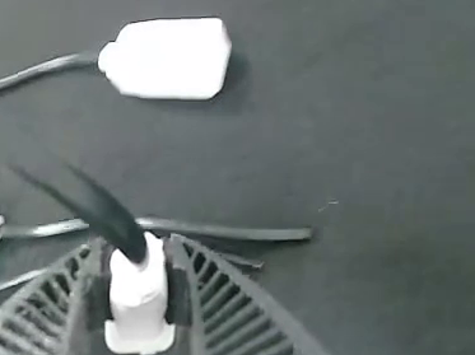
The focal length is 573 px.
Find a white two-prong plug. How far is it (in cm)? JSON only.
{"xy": [136, 310], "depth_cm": 11.6}
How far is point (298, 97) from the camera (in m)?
0.250
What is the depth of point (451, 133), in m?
0.228
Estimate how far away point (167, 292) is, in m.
0.120
